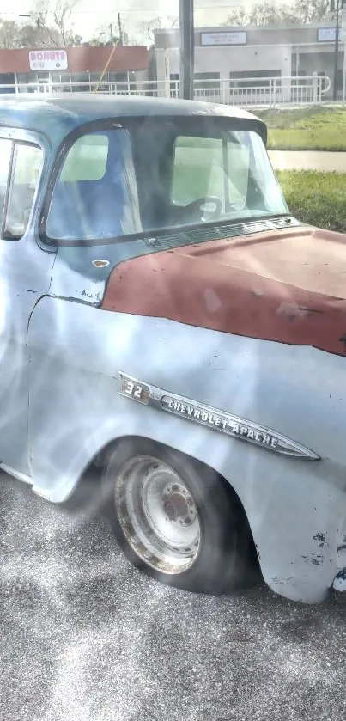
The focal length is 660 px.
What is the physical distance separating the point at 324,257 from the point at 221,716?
1794mm

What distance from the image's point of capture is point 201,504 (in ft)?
7.47

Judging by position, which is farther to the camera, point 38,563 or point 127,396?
point 38,563

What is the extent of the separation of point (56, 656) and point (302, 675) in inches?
33.5

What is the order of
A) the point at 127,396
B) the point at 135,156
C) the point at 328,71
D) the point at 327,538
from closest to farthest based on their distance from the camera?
the point at 327,538
the point at 127,396
the point at 135,156
the point at 328,71

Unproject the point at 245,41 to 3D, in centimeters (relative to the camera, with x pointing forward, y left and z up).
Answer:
(629, -69, 305)

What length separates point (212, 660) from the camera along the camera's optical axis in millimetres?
2275

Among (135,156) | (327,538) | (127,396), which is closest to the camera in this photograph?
(327,538)

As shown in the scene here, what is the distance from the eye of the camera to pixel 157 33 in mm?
6492

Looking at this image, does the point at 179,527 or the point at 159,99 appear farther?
the point at 159,99

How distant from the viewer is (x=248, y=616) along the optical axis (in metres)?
2.49

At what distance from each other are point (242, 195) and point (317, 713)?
2294 mm

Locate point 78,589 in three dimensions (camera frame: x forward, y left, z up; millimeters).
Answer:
(2645, 380, -922)

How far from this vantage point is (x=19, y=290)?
2.75 meters

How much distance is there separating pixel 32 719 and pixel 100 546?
3.03 feet

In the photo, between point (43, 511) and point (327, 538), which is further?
point (43, 511)

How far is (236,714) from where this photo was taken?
2.05m

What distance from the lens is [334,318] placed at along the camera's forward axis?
79.9 inches

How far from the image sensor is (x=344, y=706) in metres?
2.07

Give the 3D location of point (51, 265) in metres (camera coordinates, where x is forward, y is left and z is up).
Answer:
(2.64, 0.49, 0.38)

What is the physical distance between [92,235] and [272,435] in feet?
3.80

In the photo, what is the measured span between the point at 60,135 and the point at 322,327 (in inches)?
54.6

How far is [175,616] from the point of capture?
8.18ft
